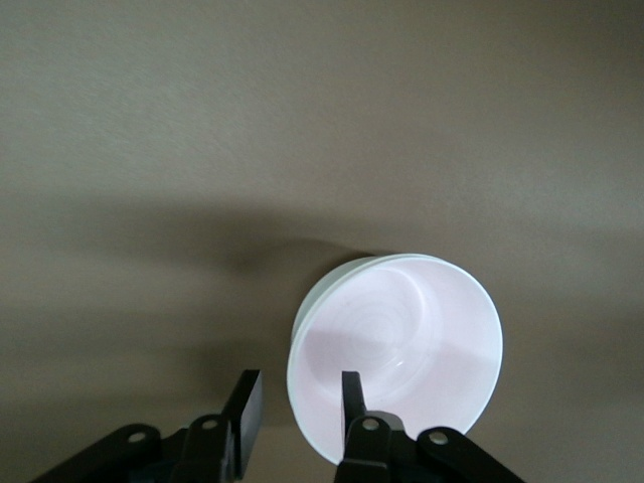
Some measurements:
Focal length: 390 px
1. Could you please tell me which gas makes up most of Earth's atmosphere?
Nitrogen.
2. how far is it the surface at (247, 108) to the white bowl near (320, 298)
Measure in metres. Digits only.
0.106
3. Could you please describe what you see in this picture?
A round, white, open-topped container sits on a plain grayish-brown surface, with its empty inside facing the camera. Two black gripper fingers reach in from the bottom edge, one of them overlapping the container in view. Soft shadows fall across the surface to the left.
4. The surface at (599, 383) vs the surface at (31, 307): is the first one nearer the camera?
no
5. Which of the white bowl near (320, 298) and the surface at (557, 179) is the camera farther from?
surface at (557, 179)
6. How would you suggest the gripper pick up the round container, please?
Place one finger inside and one outside the rim, then squeeze gently and lift it straight up.
